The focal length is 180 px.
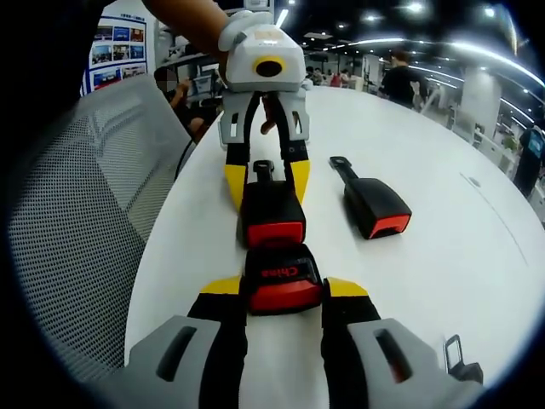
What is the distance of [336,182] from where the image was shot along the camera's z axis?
23.7 centimetres

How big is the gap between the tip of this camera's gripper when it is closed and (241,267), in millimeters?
42

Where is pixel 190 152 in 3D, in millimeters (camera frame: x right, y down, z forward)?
(-175, -100, 320)

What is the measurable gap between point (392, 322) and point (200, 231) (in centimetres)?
18.3

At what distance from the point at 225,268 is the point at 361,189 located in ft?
0.506

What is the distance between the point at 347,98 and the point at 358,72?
5084 millimetres

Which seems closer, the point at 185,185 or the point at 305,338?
the point at 305,338

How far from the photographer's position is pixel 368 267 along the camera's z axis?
0.143m

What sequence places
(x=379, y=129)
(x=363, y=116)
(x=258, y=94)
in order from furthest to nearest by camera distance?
(x=363, y=116)
(x=379, y=129)
(x=258, y=94)

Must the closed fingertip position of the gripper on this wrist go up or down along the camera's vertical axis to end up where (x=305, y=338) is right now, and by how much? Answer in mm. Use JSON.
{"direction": "down", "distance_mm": 34}

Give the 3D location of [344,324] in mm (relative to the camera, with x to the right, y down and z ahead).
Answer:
(29, 52, 61)

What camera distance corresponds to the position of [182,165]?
29.0 centimetres

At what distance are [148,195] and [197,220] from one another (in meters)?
0.098

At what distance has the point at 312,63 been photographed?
4.412 metres

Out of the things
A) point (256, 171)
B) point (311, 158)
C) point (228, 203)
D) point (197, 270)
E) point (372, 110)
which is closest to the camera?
point (197, 270)

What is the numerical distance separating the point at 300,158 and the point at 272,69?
0.317ft

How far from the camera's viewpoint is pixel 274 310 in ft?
0.344

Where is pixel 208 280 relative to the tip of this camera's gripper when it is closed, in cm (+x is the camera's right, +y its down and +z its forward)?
(-6.4, 0.5, 1.1)

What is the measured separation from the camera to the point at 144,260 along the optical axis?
0.473ft

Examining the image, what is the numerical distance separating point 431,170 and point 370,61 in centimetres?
589.6

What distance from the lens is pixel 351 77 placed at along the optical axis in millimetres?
3666

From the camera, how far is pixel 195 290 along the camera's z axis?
0.127m

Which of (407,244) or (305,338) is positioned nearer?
(305,338)

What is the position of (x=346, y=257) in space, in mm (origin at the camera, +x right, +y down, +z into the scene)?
(63, 50, 153)

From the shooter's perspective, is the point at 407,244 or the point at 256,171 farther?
the point at 256,171

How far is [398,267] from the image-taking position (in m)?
0.139

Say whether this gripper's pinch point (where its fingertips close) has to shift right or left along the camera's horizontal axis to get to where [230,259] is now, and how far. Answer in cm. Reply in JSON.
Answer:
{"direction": "left", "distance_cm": 4.7}
